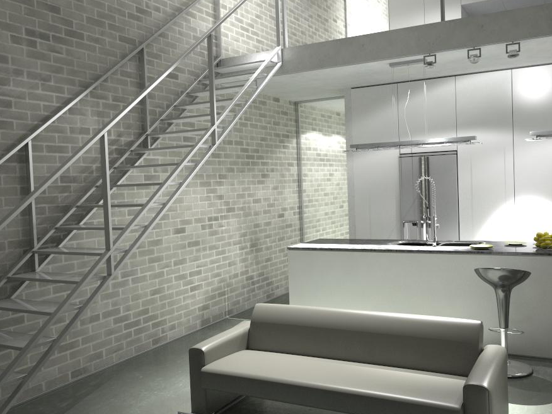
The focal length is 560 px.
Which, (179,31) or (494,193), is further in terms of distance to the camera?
(494,193)

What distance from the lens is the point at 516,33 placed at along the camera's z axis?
5404 millimetres

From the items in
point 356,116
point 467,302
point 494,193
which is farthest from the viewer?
point 356,116

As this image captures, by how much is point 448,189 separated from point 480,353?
12.4 ft

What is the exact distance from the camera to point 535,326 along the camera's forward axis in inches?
201

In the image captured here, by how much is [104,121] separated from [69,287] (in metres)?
1.60

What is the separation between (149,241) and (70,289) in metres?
1.11

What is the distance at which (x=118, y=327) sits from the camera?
5.52m

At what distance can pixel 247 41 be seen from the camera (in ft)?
25.4

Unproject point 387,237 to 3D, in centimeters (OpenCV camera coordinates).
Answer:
(153, 42, 770)

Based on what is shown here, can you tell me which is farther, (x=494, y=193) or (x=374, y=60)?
(x=494, y=193)

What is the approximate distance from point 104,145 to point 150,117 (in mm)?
1865

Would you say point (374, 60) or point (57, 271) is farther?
point (374, 60)

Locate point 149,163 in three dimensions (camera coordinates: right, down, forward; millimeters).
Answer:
(-1347, -461, 5937)

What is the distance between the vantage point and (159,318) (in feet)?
19.9

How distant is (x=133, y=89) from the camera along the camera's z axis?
227 inches

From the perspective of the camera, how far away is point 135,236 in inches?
226

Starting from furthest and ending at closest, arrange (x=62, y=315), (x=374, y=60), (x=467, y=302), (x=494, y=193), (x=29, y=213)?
(x=494, y=193) > (x=374, y=60) > (x=467, y=302) > (x=62, y=315) > (x=29, y=213)

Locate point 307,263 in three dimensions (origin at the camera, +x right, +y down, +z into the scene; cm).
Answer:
(35, 62, 619)

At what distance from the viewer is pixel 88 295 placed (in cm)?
519

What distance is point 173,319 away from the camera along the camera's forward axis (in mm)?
6257

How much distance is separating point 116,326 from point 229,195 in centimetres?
241

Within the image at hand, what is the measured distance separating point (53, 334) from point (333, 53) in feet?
13.5
